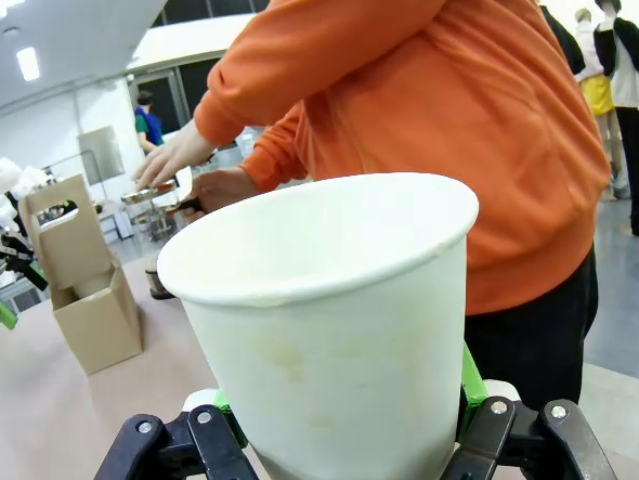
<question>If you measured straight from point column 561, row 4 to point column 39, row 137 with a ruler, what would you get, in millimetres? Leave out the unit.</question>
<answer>7062</answer>
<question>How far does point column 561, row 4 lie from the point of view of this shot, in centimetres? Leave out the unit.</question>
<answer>296.9</answer>
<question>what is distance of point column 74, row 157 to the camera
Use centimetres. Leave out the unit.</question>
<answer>518.7</answer>
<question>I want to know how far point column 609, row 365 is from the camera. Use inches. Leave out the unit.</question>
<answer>49.3</answer>
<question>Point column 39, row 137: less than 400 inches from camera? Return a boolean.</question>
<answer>true</answer>
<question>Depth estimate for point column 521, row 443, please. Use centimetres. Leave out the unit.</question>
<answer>8.2</answer>
